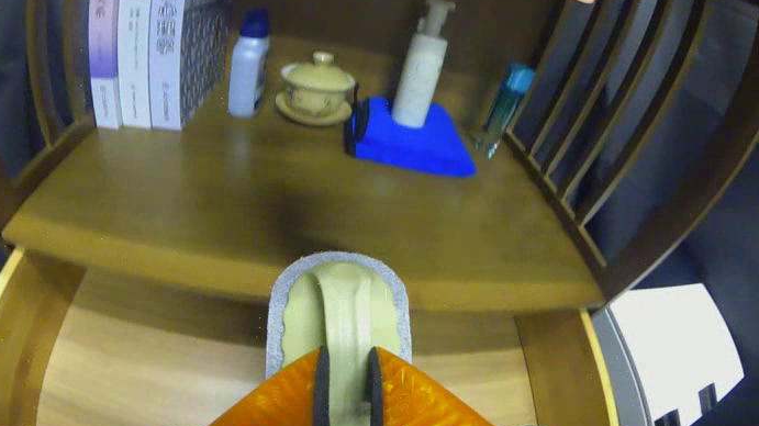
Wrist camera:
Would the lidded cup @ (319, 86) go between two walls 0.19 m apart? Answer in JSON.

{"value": true}

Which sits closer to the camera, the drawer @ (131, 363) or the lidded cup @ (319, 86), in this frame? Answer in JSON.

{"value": "drawer"}

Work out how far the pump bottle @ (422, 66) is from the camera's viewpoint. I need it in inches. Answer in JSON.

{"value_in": 14.4}

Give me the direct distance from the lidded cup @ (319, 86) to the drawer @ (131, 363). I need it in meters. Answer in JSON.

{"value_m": 0.350}

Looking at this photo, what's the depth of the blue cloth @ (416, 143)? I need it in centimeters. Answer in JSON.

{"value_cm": 37.1}

